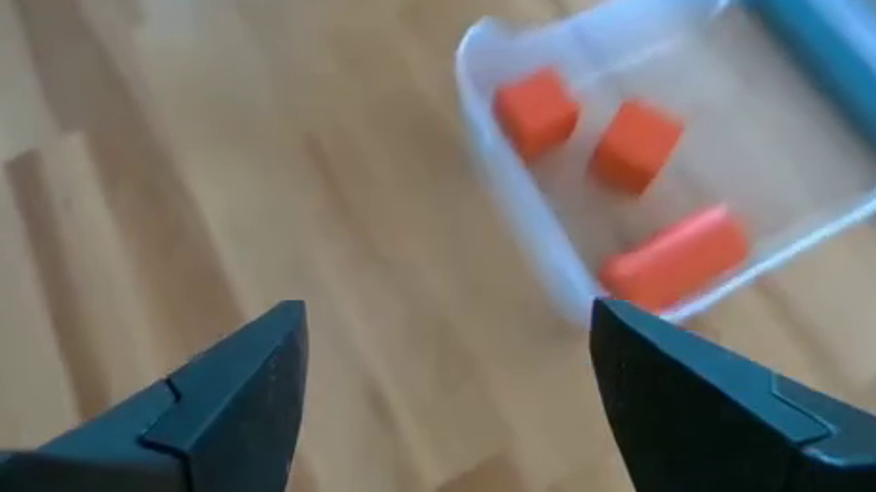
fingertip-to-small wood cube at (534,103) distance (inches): 8.4
